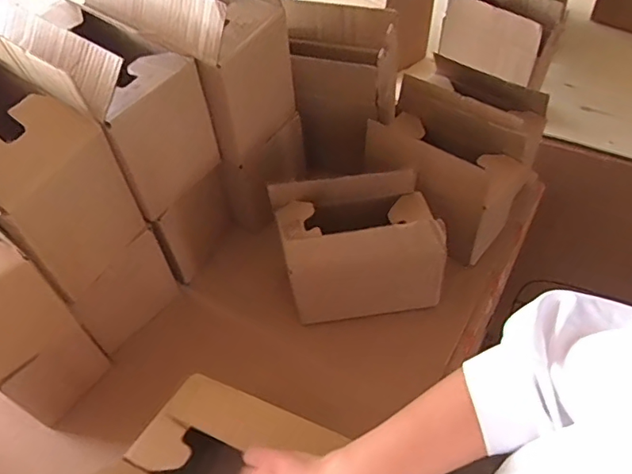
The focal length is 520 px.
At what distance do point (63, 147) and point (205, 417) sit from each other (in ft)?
0.985

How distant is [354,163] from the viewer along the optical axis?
0.889 meters

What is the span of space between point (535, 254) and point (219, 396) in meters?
0.844

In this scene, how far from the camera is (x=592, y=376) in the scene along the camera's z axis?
362 millimetres

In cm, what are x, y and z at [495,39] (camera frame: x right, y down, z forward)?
(31.0, -34.1, 89.5)

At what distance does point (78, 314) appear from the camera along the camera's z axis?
2.029 feet

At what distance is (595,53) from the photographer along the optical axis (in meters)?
1.120

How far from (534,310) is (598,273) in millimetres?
807

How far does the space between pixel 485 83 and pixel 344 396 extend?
0.503 meters

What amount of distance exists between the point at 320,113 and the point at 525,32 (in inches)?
14.40

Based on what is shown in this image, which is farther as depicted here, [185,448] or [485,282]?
[485,282]

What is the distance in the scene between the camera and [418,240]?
60.7 centimetres

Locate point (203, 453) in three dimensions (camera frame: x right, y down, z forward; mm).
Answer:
(-108, 208, 496)

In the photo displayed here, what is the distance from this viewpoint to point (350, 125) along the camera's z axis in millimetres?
821

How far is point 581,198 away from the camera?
0.992m

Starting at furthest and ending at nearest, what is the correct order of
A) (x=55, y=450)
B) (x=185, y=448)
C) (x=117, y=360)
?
1. (x=117, y=360)
2. (x=55, y=450)
3. (x=185, y=448)

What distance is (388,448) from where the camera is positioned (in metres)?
0.404

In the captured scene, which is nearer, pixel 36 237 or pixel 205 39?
pixel 36 237

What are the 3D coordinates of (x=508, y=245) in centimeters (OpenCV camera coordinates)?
(29.7, 1.4, 78.8)

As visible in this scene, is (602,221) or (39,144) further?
(602,221)

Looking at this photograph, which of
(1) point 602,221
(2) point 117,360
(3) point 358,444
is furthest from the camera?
(1) point 602,221

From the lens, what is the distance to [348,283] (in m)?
0.657

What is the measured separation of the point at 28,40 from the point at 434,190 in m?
0.513
